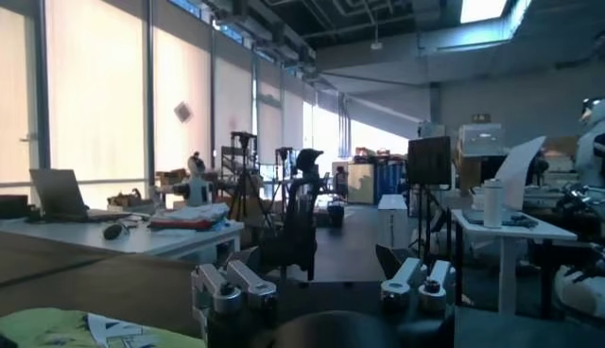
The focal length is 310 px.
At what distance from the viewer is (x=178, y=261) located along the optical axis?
0.866 meters

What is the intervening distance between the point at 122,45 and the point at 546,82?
785.3cm

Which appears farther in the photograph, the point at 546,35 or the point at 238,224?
the point at 546,35

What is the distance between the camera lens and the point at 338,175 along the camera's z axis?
23.590ft

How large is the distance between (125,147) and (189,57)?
179.1 centimetres

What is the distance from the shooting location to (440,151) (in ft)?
6.983

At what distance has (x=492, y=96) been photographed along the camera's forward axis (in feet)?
22.642

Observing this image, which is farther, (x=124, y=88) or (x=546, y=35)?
(x=546, y=35)

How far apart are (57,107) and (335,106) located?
17.846 feet

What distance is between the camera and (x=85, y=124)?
3601 mm

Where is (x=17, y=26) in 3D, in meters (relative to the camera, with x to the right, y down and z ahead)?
(-2.798, -1.487, 3.023)

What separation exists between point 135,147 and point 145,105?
0.585 meters

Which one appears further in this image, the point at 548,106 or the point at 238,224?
the point at 548,106

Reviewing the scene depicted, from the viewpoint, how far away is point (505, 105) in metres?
6.793

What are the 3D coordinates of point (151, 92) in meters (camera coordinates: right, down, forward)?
(-2.122, -1.214, 4.299)

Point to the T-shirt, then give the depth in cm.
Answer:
[47,331], 46.9 cm

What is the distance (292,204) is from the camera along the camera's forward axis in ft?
7.011

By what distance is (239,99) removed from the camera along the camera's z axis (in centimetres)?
592.2
